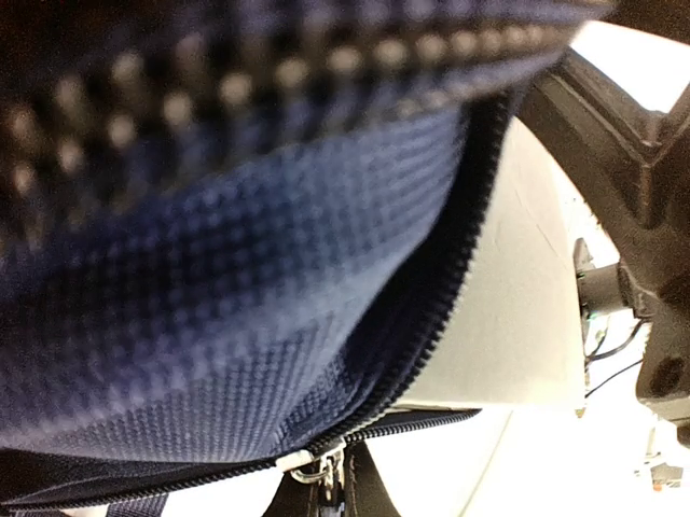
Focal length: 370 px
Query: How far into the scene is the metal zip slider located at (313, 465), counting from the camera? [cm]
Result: around 7.2 centimeters
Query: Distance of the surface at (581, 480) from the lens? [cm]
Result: around 33.6 centimeters
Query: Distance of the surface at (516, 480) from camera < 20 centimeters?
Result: nope
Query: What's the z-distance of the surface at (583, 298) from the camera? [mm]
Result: around 403 millimeters
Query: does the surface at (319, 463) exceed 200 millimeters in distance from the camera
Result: nope
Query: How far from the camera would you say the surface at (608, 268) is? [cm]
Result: around 37.5 centimeters
